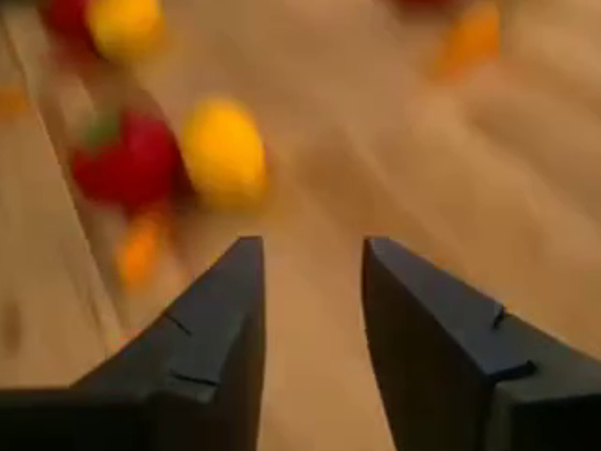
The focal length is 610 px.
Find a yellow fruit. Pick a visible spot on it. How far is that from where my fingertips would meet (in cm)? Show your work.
Where the fingertips would meet: at (324, 262), depth: about 10.9 cm
Yellow fruit: at (223, 150), depth: about 33.1 cm
Ahead = object depth - fingertip depth = 33.1 - 10.9 = 22.2 cm
Right of the fingertips: about -3.3 cm
Down from the fingertips: about -2.3 cm
Straight-line distance = sqrt(ahead^2 + right^2 + down^2) = sqrt(22.2^2 + (-3.3)^2 + (-2.3)^2) = 22.6 cm
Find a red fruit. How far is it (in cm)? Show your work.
Pixel: (128, 167)
Opposite edges: (81, 144), (178, 178)
Size in the image = sqrt((178 - 81)^2 + (178 - 144)^2) = 103 px
Actual size: about 6.0 cm
Depth = focal length * actual size / size in the image = 610 * 6.0 / 103 = 35.5 cm
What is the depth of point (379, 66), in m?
0.379
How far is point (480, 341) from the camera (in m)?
0.067
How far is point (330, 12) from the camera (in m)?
0.431
